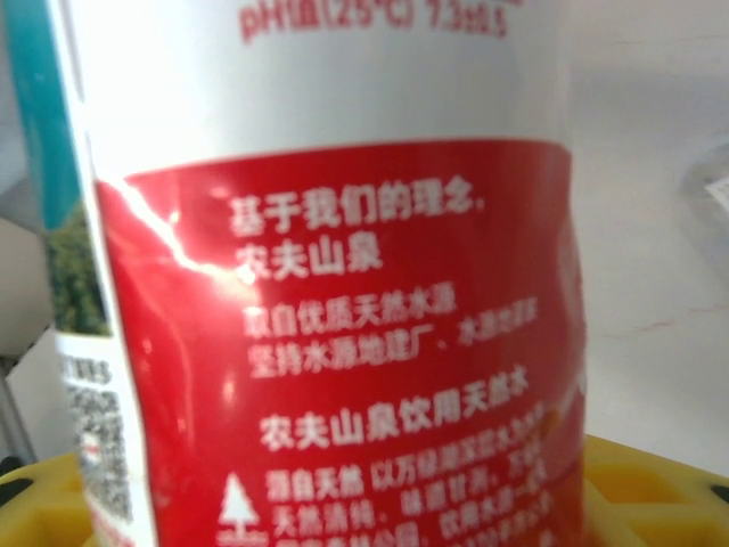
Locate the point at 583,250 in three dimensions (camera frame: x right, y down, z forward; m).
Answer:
(0.155, -0.016, 0.312)

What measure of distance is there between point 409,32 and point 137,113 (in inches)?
1.14

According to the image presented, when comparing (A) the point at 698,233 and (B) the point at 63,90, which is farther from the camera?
(A) the point at 698,233

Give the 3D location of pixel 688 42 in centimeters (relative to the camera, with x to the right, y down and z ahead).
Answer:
(26.4, -18.7, 35.9)

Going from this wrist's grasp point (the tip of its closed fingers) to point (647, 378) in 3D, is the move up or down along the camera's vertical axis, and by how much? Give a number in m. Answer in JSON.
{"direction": "down", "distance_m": 0.028}

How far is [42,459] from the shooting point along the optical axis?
45.8cm

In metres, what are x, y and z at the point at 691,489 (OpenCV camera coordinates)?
(0.045, 0.030, 0.061)

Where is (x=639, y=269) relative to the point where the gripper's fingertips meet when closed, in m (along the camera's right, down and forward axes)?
(0.180, -0.036, 0.196)

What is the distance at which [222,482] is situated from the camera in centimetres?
4.4

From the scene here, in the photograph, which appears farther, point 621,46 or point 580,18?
point 580,18

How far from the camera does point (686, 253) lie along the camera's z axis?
0.282 m

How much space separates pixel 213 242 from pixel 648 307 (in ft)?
0.992

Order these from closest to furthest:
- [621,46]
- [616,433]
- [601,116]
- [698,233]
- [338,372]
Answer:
[338,372], [616,433], [698,233], [601,116], [621,46]

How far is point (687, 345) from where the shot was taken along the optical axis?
0.257m

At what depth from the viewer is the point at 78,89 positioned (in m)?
0.046

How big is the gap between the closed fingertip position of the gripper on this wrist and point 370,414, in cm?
5.3

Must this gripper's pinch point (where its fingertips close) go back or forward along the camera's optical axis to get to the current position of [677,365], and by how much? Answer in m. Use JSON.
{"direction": "forward", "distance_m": 0.161}

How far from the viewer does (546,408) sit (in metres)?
0.054

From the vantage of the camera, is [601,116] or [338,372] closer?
[338,372]

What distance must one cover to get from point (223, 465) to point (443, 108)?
0.142ft

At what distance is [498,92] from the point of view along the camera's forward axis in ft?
0.169

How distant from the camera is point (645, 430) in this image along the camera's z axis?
24.6 cm

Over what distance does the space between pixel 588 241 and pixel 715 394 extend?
12.0cm

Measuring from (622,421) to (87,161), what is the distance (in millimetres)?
289

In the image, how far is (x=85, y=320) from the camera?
5.0cm

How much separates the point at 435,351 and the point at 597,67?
17.23 inches

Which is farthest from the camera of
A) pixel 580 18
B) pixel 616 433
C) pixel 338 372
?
pixel 580 18
